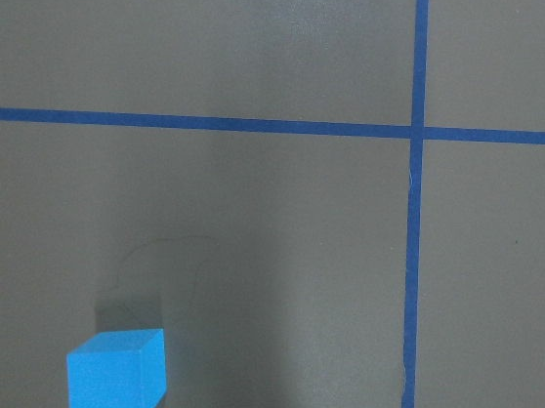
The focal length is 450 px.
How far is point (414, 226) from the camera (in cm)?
36.0
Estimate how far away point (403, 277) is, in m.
0.36
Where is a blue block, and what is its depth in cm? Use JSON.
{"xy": [115, 372], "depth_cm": 29.8}
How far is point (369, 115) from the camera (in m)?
0.36
